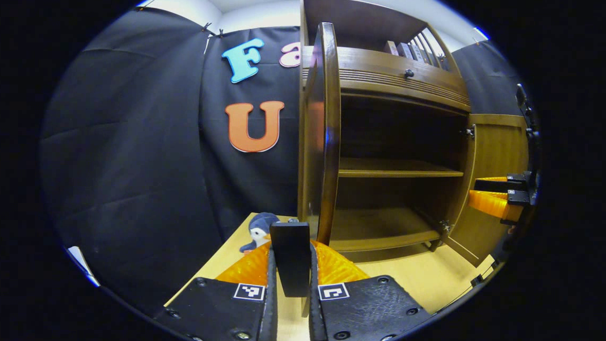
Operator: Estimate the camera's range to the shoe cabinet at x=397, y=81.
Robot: The shoe cabinet at x=397, y=81 sits about 32.3 cm away.
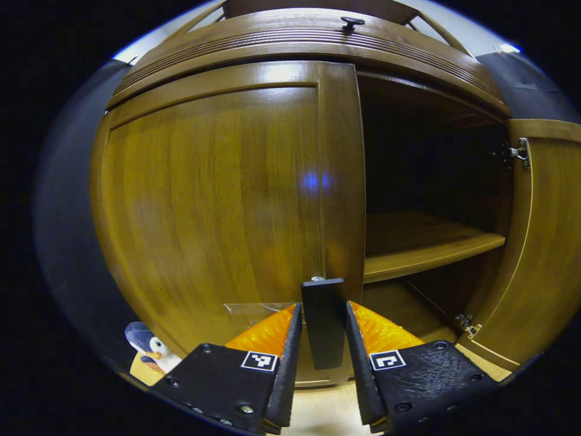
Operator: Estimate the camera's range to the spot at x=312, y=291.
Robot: The spot at x=312, y=291 sits about 12.2 cm away.
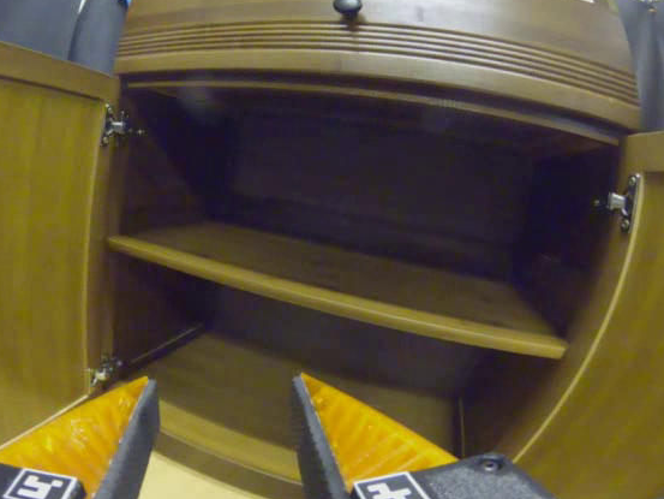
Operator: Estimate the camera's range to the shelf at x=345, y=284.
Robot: The shelf at x=345, y=284 sits about 43.3 cm away.
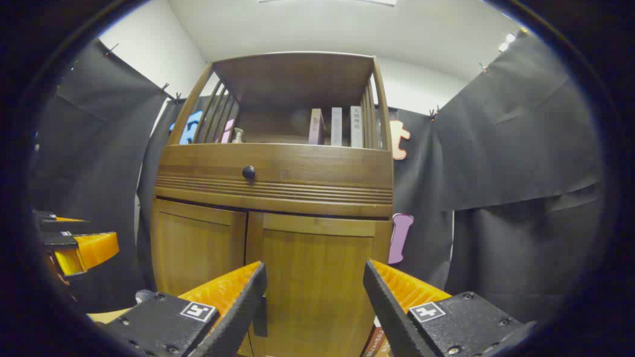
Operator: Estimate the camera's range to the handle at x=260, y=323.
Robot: The handle at x=260, y=323 sits about 29.0 cm away.
